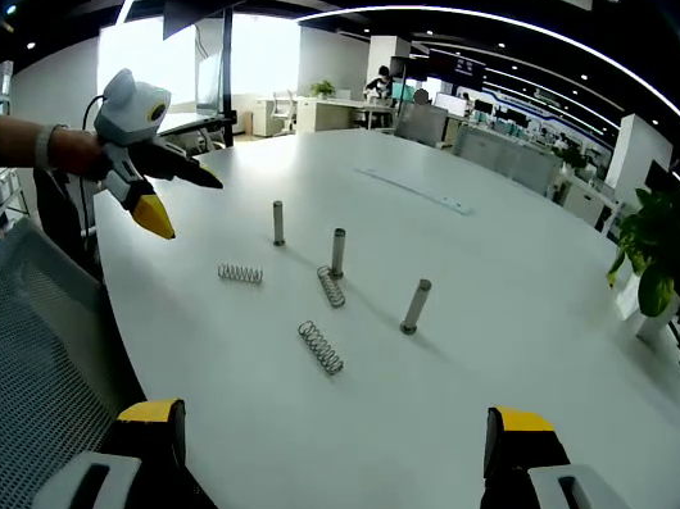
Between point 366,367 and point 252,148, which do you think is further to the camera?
point 252,148

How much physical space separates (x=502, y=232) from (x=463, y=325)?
0.30m

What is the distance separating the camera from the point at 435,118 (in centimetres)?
218.1

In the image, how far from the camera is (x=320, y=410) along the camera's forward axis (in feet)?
0.59

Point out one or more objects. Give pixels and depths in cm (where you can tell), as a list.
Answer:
- mesh chair [23, 373]
- springs [320, 346]: 22.4 cm

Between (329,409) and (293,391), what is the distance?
3.2 centimetres

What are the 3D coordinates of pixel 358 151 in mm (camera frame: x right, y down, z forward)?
(60, -323, 811)

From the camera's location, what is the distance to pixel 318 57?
4.26 m

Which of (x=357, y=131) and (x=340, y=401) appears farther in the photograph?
(x=357, y=131)

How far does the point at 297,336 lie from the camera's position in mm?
236

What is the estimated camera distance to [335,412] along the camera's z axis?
180 millimetres

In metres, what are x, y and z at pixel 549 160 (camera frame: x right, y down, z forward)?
(0.847, -0.400, 0.813)

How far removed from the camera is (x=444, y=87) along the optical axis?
319.6 centimetres

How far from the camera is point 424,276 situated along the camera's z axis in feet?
1.07

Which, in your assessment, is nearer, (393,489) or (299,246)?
(393,489)

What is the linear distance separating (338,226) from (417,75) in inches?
141.99

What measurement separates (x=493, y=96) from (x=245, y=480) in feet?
20.98

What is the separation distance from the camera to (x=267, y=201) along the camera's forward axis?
459mm
